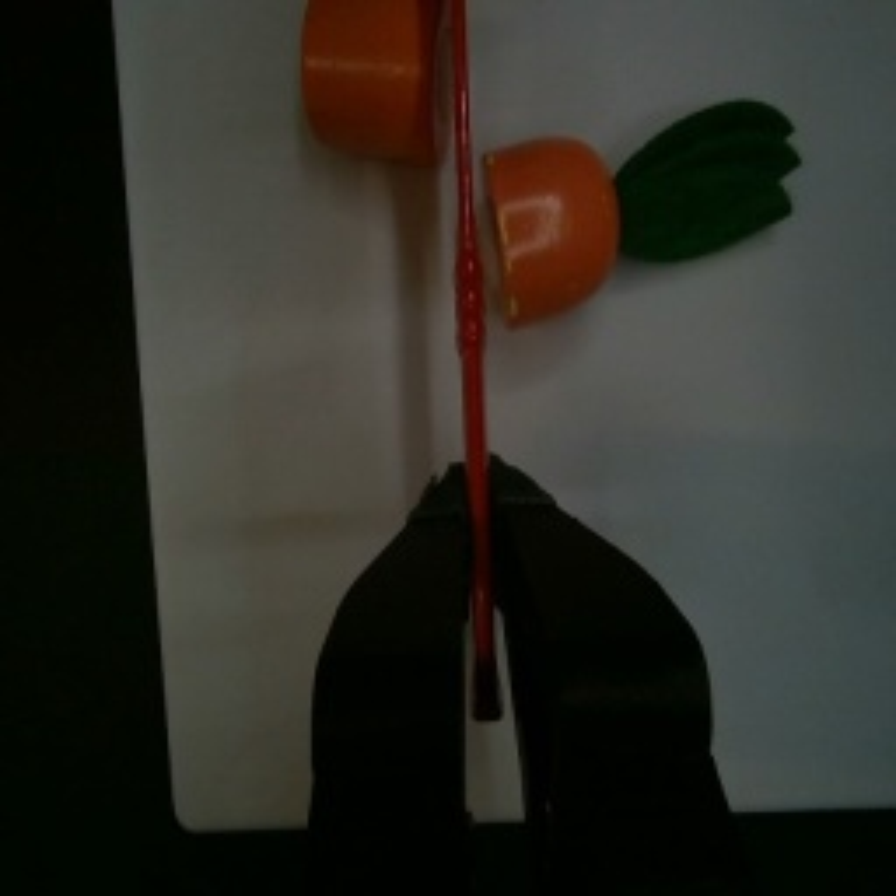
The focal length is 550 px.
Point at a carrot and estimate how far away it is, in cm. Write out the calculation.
Location: (369, 75)
Edges: (302, 82), (435, 82)
Span in pixels = 435 - 302 = 133 px
Physical span ≈ 3.7 cm
Distance = focal length · physical span / span in pixels = 550 · 3.7 / 133 = 15.3 cm
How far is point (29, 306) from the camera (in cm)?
19.7
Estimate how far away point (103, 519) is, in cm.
19.5
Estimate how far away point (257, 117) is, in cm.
18.9
